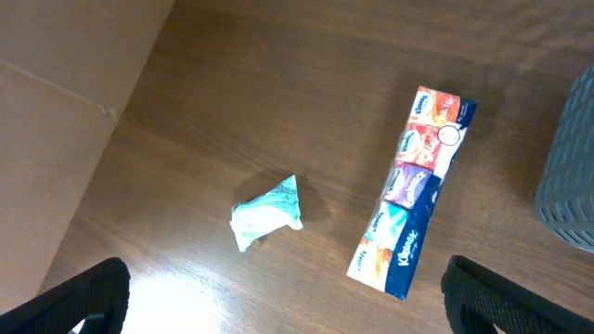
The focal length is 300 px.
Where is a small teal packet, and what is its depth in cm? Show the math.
Pixel: (261, 214)
Edges: (232, 228), (298, 201)
Span in the image = √((298 − 232)² + (228 − 201)²) = 71 px
Actual span ≈ 10.8 cm
Depth = focal length × actual span ÷ span in the image = 300 × 10.8 ÷ 71 = 45.6 cm
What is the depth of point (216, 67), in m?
0.568
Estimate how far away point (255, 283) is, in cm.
46.1
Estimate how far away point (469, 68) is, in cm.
44.2
